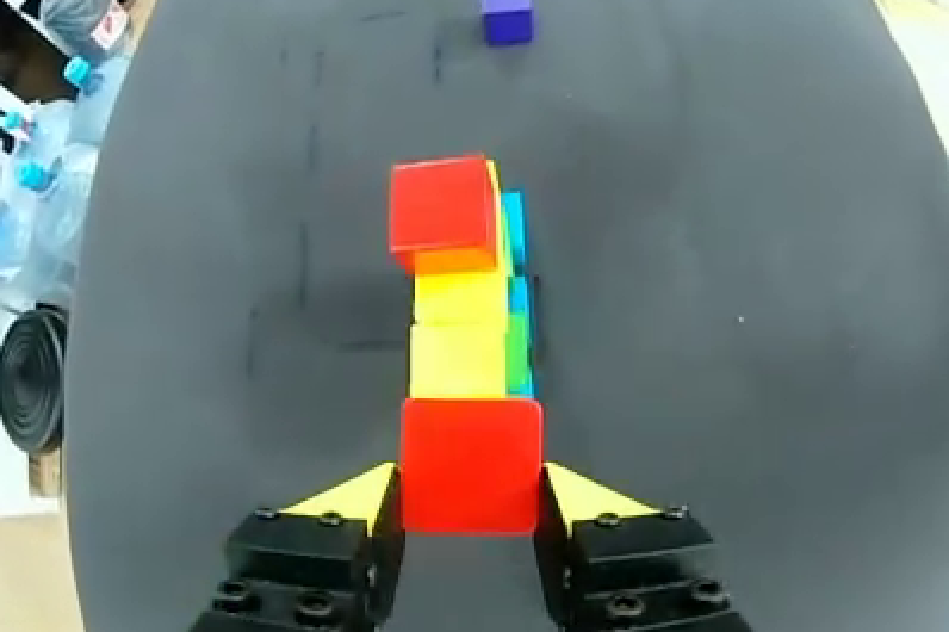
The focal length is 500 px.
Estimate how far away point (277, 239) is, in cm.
29.0
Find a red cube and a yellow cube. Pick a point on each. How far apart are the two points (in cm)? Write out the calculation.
Red cube: at (447, 196), depth ≈ 15.2 cm
Yellow cube: at (456, 358), depth ≈ 16.8 cm
Offset in the image plane ≈ 5.2 cm
Depth offset = 16.8 − 15.2 = 1.6 cm
Straight-line distance = √(offset in the image plane² + depth offset²) = √(5.2² + 1.6²) = 5.4 cm
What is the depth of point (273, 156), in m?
0.307
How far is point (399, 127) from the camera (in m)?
0.298
